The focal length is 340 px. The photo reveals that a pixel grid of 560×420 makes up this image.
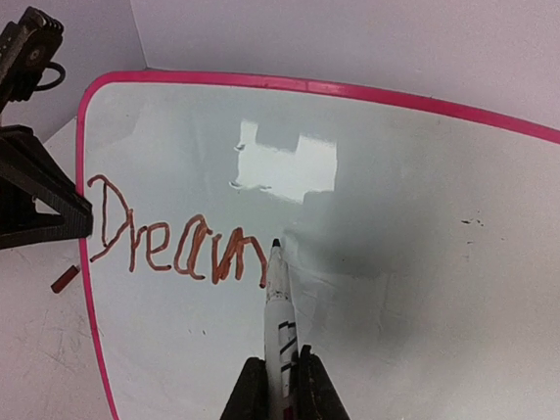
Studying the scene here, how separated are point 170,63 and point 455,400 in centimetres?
85.0

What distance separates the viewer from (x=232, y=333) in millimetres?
174

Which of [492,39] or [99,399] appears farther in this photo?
[492,39]

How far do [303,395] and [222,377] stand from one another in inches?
5.09

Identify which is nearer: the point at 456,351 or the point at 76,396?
the point at 456,351

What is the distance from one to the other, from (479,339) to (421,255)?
0.06 m

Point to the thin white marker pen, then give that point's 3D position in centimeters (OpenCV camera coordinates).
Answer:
[278,298], at (0.0, 2.9, 10.8)

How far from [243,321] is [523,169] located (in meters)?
0.15

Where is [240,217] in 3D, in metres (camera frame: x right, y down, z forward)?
(-0.018, 0.004, 0.157)

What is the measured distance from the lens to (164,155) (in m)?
0.16

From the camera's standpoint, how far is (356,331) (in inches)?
6.24

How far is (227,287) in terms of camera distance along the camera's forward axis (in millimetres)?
168

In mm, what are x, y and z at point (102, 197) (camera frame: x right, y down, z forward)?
(-100, -7, 173)

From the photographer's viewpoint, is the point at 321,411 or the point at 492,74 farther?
the point at 492,74

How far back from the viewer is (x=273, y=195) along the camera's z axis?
15.0 centimetres

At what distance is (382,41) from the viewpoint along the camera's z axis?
46.9cm

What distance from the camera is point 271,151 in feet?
0.48

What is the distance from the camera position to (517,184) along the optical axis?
0.406ft
